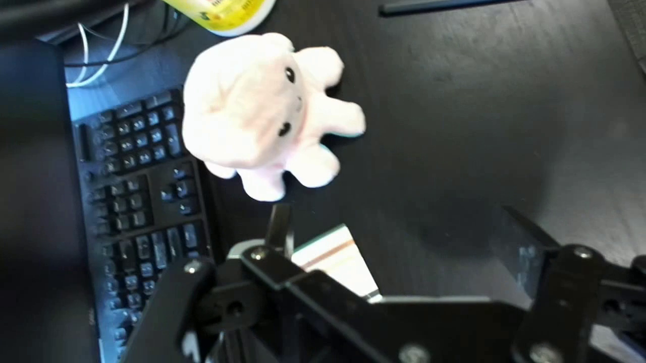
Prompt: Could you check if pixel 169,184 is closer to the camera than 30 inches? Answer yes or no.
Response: yes

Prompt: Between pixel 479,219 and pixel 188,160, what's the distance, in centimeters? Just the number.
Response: 29.1

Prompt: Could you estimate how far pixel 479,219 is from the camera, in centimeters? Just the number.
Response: 31.5

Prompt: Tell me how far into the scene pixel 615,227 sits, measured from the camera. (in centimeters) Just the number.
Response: 28.3

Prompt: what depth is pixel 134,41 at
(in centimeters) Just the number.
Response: 45.2

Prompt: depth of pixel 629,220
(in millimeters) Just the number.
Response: 280

